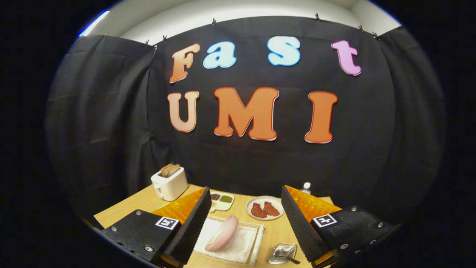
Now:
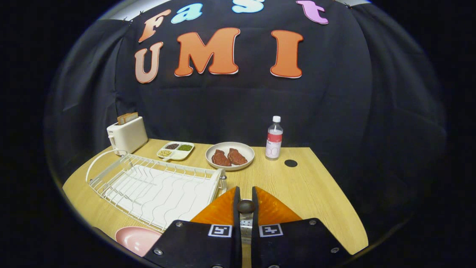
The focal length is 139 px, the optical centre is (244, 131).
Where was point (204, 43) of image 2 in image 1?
[243, 104]
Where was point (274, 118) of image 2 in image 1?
[305, 184]
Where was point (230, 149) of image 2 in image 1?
[265, 202]
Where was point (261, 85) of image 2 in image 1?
[295, 149]
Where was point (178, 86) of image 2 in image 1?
[218, 142]
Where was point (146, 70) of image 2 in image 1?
[183, 119]
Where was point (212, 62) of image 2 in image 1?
[251, 126]
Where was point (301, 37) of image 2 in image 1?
[335, 98]
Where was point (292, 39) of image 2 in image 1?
[328, 102]
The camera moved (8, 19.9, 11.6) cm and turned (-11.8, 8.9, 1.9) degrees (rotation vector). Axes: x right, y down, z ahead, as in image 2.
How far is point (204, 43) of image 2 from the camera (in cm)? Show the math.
Match in image 1: (243, 104)
Lens distortion: too large to triangulate
Estimated depth ≈ 54.2 cm
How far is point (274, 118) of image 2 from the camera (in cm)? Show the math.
Match in image 1: (305, 184)
Lens distortion: too large to triangulate
Estimated depth ≈ 49.3 cm
